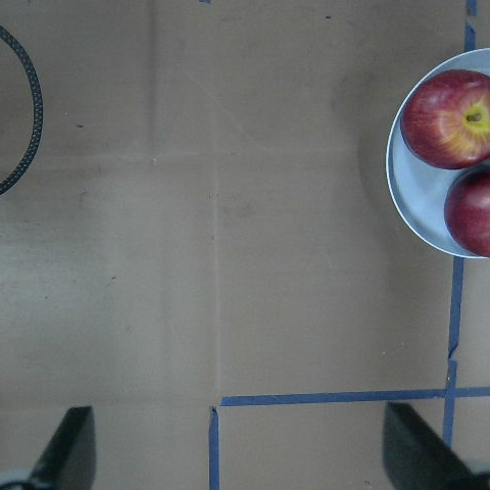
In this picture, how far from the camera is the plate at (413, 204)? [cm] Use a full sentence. Seen from the camera, the plate at (413, 204) lies at a depth of 44.2 cm.
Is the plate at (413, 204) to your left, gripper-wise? no
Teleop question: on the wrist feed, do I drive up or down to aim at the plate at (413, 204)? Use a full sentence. As shown by the wrist cam, the gripper reaches the plate at (413, 204) in aim by moving up.
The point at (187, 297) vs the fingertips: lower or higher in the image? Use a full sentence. In the image, the point at (187, 297) appears higher than the fingertips.
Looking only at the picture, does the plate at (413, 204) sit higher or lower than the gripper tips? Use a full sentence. In the picture, the plate at (413, 204) appears higher than the gripper tips.
